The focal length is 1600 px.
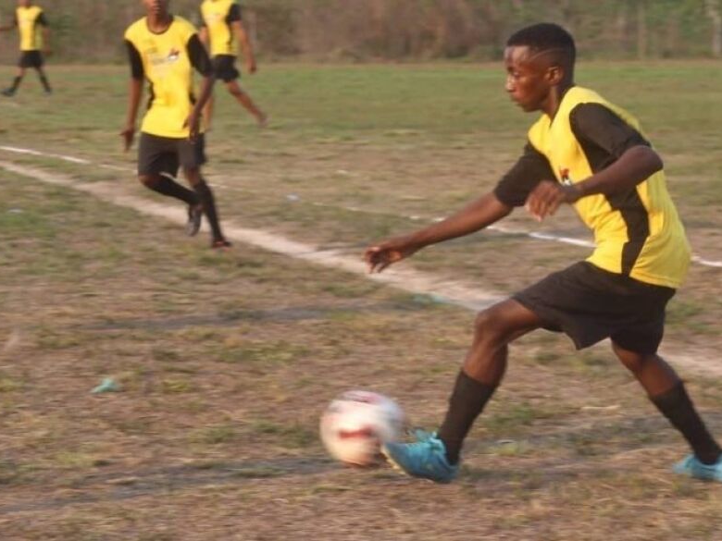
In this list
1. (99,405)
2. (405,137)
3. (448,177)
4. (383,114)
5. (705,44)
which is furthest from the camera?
(705,44)

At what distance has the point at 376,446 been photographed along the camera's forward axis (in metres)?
5.28

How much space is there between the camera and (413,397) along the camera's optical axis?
21.5 ft

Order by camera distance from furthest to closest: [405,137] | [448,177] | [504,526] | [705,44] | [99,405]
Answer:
[705,44], [405,137], [448,177], [99,405], [504,526]

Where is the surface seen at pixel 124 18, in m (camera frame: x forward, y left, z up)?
(48.90, 7.22, 7.72)

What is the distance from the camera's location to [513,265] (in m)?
9.83

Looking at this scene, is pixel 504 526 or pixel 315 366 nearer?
pixel 504 526

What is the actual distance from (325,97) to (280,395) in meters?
21.8

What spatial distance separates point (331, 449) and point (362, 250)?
17.0ft

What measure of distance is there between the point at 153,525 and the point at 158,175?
19.3 feet

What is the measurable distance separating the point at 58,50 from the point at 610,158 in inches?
1718

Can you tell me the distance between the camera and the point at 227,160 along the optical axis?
53.6 feet

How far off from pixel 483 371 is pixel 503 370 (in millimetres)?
68

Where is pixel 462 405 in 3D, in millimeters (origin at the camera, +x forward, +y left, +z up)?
(5121, -324, -432)

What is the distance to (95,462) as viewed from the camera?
5.50 m

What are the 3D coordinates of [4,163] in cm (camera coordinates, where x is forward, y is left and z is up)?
(1611, 359, 108)

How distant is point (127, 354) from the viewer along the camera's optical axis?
7.26 m

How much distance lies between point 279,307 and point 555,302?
12.0 ft

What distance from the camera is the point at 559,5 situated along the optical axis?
52.7 metres

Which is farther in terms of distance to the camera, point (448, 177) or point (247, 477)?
point (448, 177)

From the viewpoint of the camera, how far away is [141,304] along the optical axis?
850 centimetres

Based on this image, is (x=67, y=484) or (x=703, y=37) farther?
(x=703, y=37)

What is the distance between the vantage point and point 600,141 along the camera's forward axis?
4.79 m
